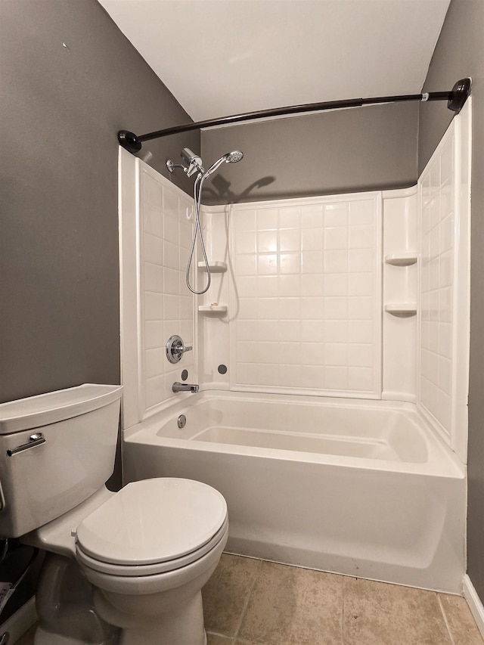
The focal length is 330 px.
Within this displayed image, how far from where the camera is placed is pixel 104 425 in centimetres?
122

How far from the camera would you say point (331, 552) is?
4.57 ft

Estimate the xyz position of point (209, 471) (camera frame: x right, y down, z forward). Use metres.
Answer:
(-0.15, 0.66, 1.47)

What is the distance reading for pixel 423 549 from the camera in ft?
4.26

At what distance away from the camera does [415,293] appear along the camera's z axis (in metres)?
2.04

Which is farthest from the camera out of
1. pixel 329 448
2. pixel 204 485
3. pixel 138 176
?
pixel 329 448

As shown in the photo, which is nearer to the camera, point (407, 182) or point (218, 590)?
point (218, 590)

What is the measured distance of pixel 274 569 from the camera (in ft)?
4.66

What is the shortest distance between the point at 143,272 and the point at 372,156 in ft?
5.32

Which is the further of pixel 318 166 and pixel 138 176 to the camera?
pixel 318 166

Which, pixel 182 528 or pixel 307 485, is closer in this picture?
pixel 182 528

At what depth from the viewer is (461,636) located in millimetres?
1115

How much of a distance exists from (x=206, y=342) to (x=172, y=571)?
65.4 inches

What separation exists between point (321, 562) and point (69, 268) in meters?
1.58

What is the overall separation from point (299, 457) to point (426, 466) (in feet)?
1.60

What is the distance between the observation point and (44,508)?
1012 mm

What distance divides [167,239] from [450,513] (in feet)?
6.04

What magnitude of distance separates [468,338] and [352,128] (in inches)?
62.8

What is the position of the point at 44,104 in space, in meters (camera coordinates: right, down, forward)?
(-0.70, -0.78, 1.19)

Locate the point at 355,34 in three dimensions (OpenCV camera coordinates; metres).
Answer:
(0.54, -1.36, 1.58)

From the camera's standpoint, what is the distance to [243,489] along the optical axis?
4.75 feet

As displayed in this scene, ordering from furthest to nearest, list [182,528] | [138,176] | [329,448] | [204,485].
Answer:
1. [329,448]
2. [138,176]
3. [204,485]
4. [182,528]

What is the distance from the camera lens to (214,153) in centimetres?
242
